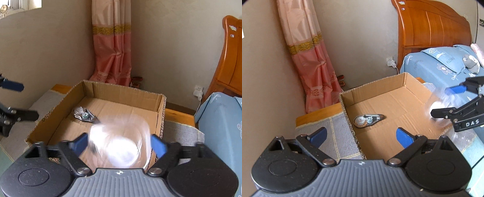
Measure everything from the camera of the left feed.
<question>What's the depth to the cardboard box near [129, 93]? Tell me briefly.</question>
<answer>Depth: 341 mm.</answer>
<question>Which is the closer of the two, the surface at [179, 125] or the surface at [215, 125]? Tell me briefly.</question>
<answer>the surface at [179, 125]</answer>
<question>What's the depth to the surface at [203, 107]? Tell me briefly.</question>
<answer>Its depth is about 780 mm.</answer>
<question>Estimate how far from the lens the surface at [60, 52] is. Tell me briefly.</question>
<answer>Roughly 526 mm.</answer>
<question>Estimate the true distance between the cardboard box near [129, 93] and the surface at [60, 52]. Tell me briefly.</question>
<answer>I'd say 432 mm.</answer>
